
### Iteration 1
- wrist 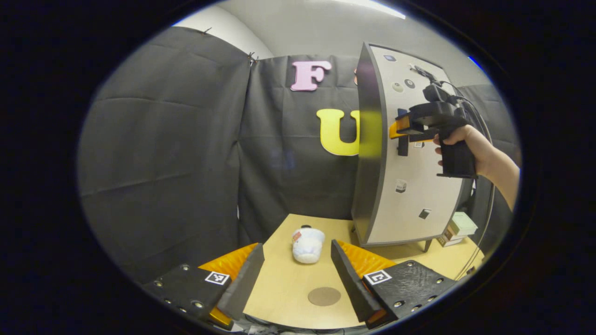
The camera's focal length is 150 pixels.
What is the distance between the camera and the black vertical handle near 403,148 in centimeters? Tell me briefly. Estimated at 33 cm.
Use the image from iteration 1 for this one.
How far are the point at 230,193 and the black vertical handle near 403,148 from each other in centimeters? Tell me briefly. I'd say 96 cm.

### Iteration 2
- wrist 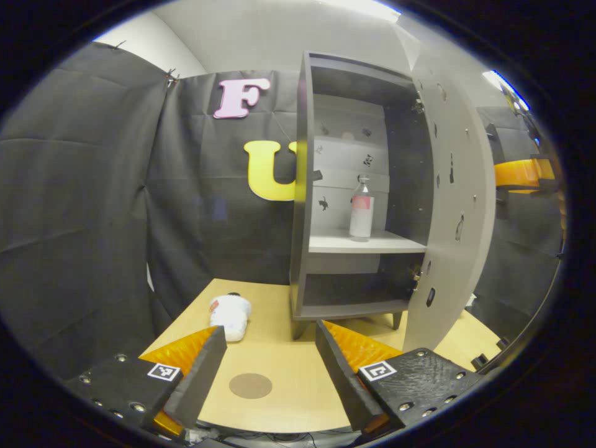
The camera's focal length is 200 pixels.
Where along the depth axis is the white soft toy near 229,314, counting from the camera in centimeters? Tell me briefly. The depth is 52 cm.

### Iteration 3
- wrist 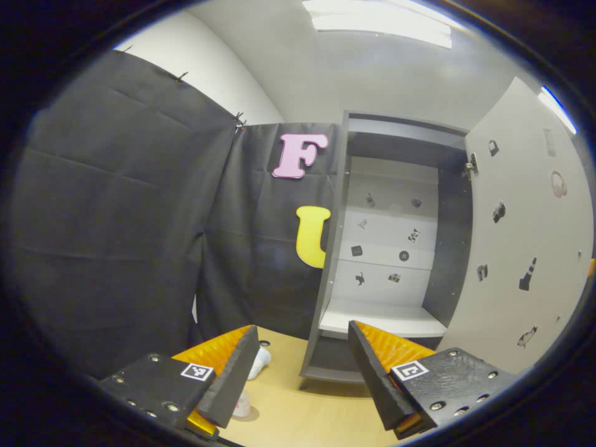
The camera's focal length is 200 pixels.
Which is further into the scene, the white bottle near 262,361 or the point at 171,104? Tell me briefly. The more distant is the point at 171,104.
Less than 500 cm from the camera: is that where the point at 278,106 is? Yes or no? Yes
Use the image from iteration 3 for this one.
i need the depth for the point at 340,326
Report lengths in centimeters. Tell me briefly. The depth is 45 cm.
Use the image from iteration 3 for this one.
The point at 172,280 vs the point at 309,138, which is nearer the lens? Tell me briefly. The point at 172,280 is the nearer one.

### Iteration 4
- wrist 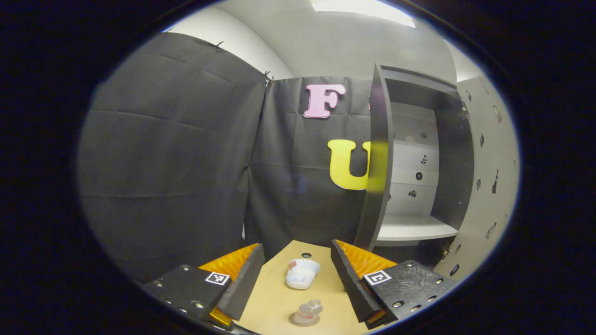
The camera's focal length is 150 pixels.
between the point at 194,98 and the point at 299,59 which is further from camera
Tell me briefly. It's the point at 299,59.
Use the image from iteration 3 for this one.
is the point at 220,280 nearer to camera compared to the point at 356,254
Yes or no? No

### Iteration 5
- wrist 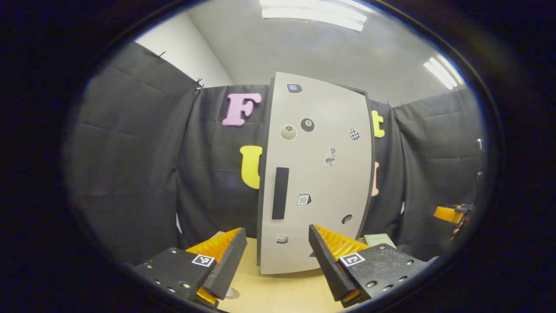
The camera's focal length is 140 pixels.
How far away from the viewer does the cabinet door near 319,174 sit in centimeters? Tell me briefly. Around 43 cm.
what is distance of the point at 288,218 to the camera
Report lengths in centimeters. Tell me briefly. 42 cm from the camera.
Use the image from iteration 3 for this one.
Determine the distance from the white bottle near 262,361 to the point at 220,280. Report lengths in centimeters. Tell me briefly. They're about 60 cm apart.
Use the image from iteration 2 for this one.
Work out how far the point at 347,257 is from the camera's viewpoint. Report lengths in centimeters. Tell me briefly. The depth is 78 cm.
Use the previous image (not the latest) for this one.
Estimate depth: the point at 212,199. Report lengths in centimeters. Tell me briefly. Depth: 77 cm.
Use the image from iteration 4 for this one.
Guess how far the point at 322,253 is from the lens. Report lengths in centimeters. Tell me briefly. About 77 cm.
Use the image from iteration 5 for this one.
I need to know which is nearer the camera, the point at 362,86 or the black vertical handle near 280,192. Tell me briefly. That's the black vertical handle near 280,192.
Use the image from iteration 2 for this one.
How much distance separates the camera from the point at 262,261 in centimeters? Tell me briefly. 94 cm from the camera.
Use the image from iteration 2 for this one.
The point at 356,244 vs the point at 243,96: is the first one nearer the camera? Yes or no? Yes
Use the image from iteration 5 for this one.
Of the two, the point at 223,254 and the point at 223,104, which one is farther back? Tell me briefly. The point at 223,104, I'd say.
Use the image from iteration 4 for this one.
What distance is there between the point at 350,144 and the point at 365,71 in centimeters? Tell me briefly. roughly 218 cm
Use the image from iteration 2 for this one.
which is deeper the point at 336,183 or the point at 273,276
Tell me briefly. The point at 273,276 is more distant.
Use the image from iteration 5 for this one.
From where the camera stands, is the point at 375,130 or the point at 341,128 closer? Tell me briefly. It's the point at 341,128.
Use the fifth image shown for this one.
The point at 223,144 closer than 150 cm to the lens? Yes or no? Yes
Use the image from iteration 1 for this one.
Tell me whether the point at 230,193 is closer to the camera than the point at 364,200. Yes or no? No
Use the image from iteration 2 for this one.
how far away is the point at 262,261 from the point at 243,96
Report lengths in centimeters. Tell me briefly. Straight line: 103 cm.
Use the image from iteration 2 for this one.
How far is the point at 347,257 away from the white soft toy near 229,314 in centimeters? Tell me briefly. About 51 cm, straight-line.
